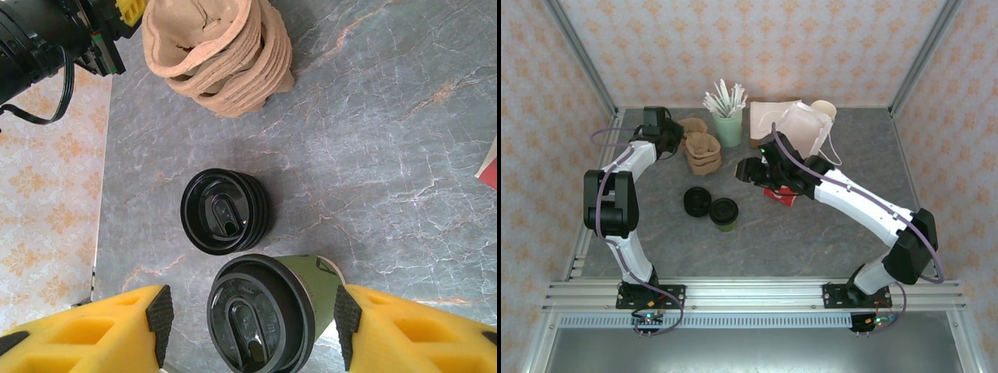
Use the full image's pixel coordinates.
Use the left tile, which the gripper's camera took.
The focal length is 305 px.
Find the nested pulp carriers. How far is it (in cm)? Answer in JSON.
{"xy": [217, 54], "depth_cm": 23.8}
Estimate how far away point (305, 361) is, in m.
0.197
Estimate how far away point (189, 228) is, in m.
0.329
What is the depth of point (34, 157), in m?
0.554
